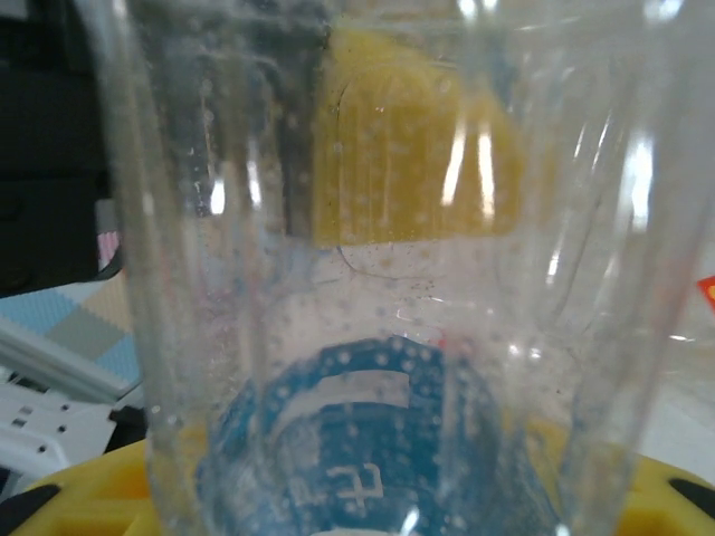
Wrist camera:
- point (x=645, y=381) depth estimate: 306 millimetres
- point (x=131, y=487) depth estimate: 64 millimetres
- point (x=48, y=305) depth estimate: 615 millimetres
- point (x=83, y=396) depth estimate: 629 millimetres
- point (x=709, y=409) depth estimate: 268 millimetres
- point (x=673, y=474) depth estimate: 63 millimetres
- point (x=17, y=170) camera distance: 87 millimetres
